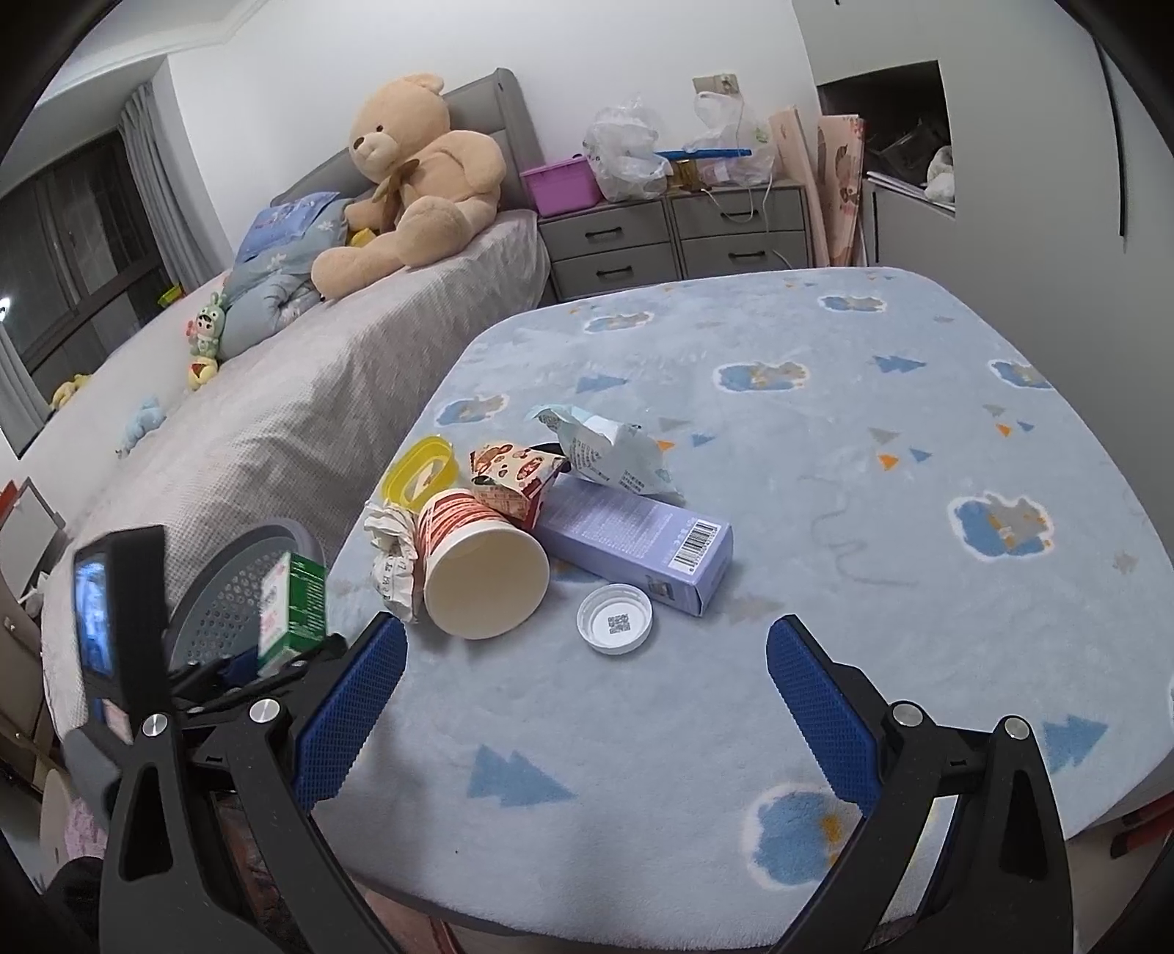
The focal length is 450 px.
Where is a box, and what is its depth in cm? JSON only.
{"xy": [670, 551], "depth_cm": 22.9}
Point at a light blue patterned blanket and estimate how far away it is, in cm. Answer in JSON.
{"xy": [910, 492], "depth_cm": 24.4}
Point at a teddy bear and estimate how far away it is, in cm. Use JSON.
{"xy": [442, 200], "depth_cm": 94.0}
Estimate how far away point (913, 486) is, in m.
0.246
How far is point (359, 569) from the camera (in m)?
0.332
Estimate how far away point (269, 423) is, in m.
0.542
